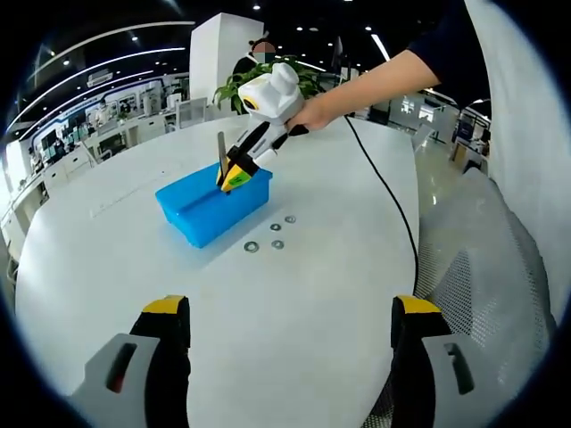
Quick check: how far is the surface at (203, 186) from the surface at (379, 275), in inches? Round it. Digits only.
13
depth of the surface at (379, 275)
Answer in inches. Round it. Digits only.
8
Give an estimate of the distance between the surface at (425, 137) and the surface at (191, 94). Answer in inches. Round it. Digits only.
150
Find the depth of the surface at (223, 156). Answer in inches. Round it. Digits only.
10
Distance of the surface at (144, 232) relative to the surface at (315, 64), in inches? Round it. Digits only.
232
